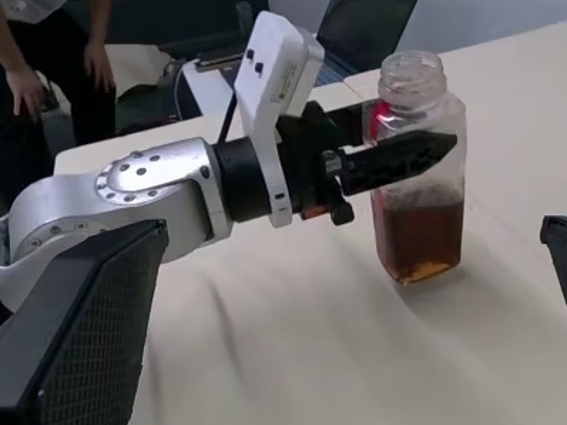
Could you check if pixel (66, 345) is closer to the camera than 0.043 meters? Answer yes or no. No.
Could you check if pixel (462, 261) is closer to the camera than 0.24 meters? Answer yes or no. No.
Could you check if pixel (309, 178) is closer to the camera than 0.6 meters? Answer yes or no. Yes.
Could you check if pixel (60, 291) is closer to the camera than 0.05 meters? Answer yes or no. No.
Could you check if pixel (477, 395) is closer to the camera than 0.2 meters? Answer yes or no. No.
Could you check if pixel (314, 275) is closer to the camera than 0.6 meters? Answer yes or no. Yes.
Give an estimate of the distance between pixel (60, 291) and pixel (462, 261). approx 0.371 meters
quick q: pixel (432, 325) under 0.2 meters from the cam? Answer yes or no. No.
